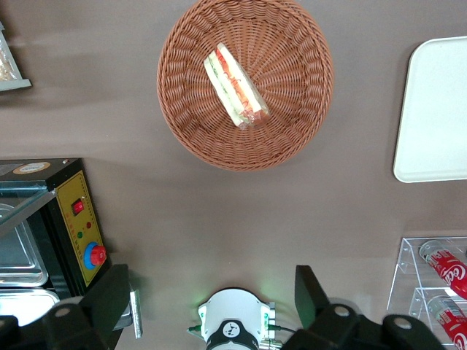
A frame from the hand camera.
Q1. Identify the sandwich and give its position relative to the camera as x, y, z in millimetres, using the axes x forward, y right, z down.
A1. (433, 0, -142)

